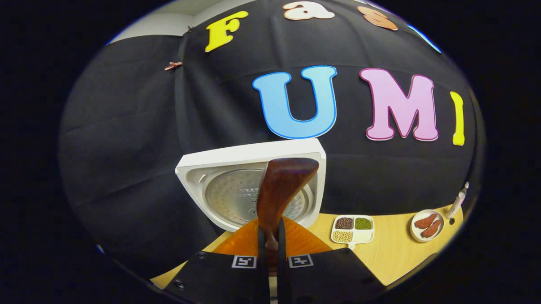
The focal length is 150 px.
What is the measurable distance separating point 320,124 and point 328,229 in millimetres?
461

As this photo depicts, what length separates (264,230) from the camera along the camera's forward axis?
0.10 metres

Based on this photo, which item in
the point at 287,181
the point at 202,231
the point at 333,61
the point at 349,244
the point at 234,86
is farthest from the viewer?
the point at 202,231

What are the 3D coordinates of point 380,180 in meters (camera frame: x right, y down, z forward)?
(0.474, 0.138, 0.478)

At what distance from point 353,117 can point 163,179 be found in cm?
102.2

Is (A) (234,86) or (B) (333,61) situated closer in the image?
(B) (333,61)

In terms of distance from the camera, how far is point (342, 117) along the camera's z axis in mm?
492

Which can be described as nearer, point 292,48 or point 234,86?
point 292,48

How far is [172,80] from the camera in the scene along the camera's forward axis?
729mm

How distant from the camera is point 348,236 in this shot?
0.36 m

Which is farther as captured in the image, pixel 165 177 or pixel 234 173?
pixel 165 177

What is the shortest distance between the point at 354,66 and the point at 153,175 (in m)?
1.16

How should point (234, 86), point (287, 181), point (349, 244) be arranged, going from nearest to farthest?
point (287, 181) → point (349, 244) → point (234, 86)

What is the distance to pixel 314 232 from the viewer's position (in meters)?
0.44

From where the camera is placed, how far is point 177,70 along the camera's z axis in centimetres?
68.5

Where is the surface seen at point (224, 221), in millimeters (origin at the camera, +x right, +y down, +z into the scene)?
(-106, 181, 284)

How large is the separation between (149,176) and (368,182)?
43.63 inches

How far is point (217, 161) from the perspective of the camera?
201 millimetres

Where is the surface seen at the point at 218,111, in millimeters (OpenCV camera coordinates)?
(-269, -235, 681)

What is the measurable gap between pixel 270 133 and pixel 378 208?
2.256 feet

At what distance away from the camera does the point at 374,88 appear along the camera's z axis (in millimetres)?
389

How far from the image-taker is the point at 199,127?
29.66 inches

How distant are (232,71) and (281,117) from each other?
37.4 centimetres
